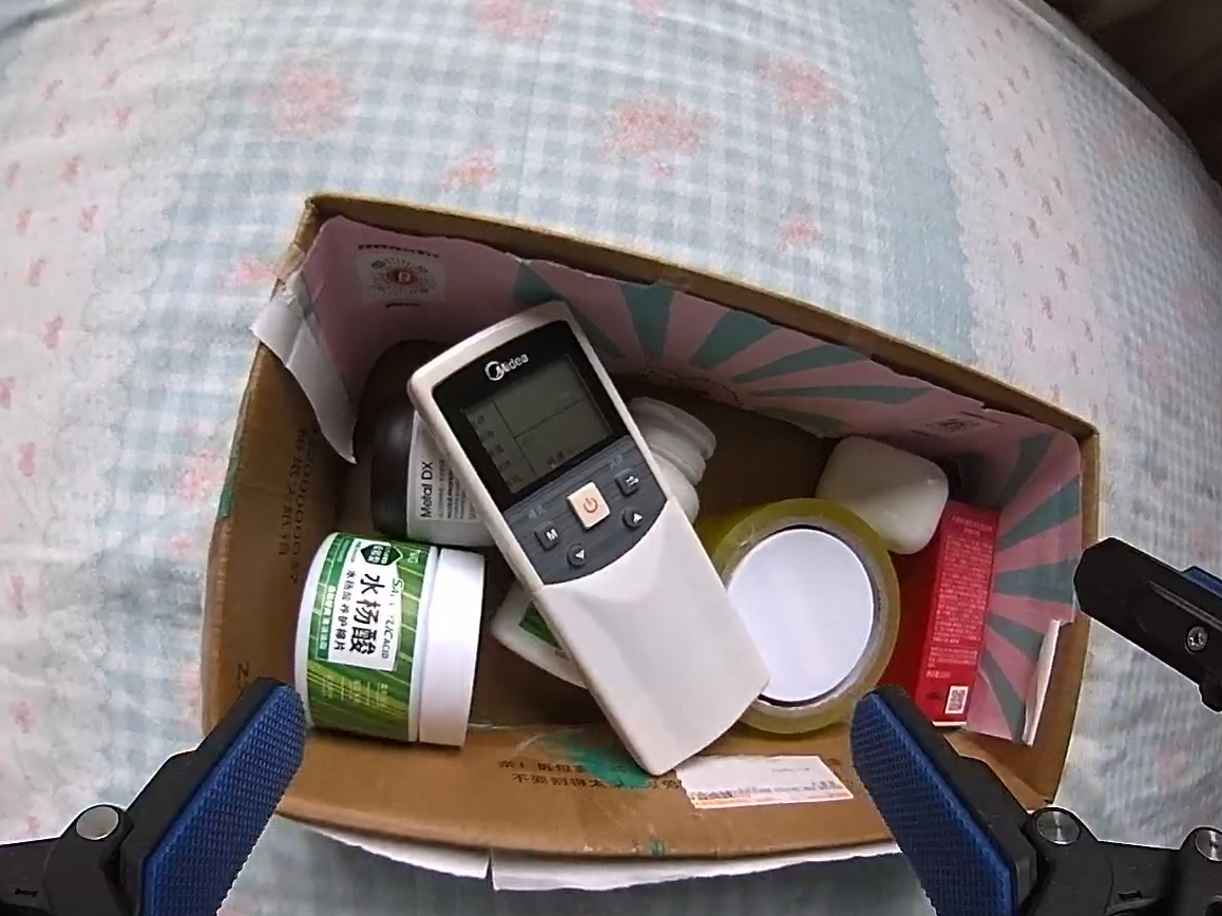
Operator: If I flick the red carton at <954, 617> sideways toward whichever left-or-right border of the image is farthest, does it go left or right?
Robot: Left
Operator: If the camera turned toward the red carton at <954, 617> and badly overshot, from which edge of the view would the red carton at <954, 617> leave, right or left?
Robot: Left
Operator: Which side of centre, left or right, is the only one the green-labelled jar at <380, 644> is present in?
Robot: Left
